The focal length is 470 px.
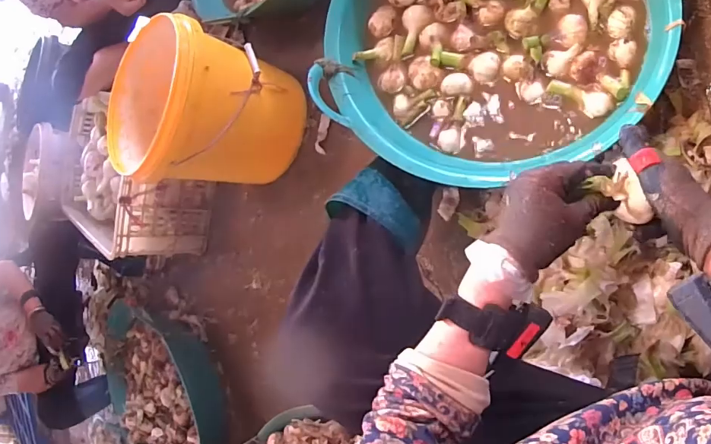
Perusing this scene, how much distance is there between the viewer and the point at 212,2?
1018 millimetres

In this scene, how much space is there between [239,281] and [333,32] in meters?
0.608

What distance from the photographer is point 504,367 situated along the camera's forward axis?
18.44 inches

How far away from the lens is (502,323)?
1.211ft

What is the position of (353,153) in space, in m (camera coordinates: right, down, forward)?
(-0.006, -0.129, 0.901)

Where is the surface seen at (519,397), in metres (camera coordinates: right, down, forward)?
(0.143, 0.167, 0.401)

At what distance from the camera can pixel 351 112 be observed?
699 mm

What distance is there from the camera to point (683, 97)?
1.796 ft

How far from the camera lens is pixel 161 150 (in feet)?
2.384

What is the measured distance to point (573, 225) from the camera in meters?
0.358

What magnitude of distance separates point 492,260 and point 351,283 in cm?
20.8

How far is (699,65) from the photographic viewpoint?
0.535 metres

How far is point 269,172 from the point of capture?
989 millimetres

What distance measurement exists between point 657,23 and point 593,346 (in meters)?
0.452

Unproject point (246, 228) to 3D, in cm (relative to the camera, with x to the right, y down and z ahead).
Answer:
(-26.1, 1.6, 109.4)
